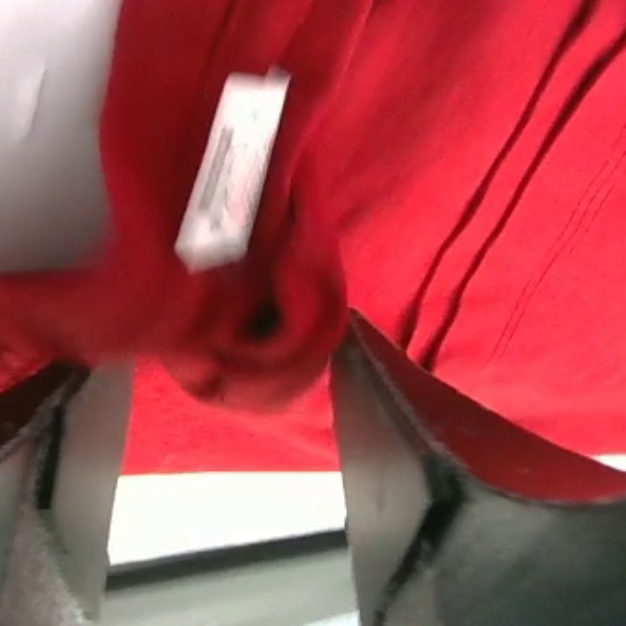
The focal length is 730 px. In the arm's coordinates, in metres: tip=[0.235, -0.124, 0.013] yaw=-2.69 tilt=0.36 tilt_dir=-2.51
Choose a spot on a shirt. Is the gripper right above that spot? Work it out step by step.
Shirt: pixel (244, 317)
Where the gripper would land: (225, 326)
Error right in the image ≈ 0.003 m
Error up in the image ≈ 0.008 m
Image right, in the arm's axes = (cos(yaw), sin(yaw)) = (cos(-2.69), sin(-2.69)) = (-0.900, -0.436)
Image up, in the arm's axes = (-sin(yaw), cos(yaw)) = (0.436, -0.900)
Move = error right * image right + error up * image up = 0.003 * (-0.900, -0.436) + 0.008 * (0.436, -0.900) = (0.001, -0.009) m
Target = tip + move = (0.235, -0.124) + (0.001, -0.009) = (0.236, -0.133) m
Length of the move = sqrt(0.001^2 + (-0.009)^2) = 0.009 m
Lined up (within 0.02 m)? 0.009 < 0.02, so yes
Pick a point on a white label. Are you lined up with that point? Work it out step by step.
White label: pixel (231, 168)
Where the gripper would land: (225, 326)
Error right in the image ≈ 0.003 m
Error up in the image ≈ 0.040 m
Image right, in the arm's axes = (cos(yaw), sin(yaw)) = (cos(-2.69), sin(-2.69)) = (-0.900, -0.436)
Image up, in the arm's axes = (-sin(yaw), cos(yaw)) = (0.436, -0.900)
Move = error right * image right + error up * image up = 0.003 * (-0.900, -0.436) + 0.040 * (0.436, -0.900) = (0.015, -0.037) m
Target = tip + move = (0.235, -0.124) + (0.015, -0.037) = (0.250, -0.161) m
Length of the move = sqrt(0.015^2 + (-0.037)^2) = 0.040 m
Lined up (within 0.02 m)? 0.040 >= 0.02, so no
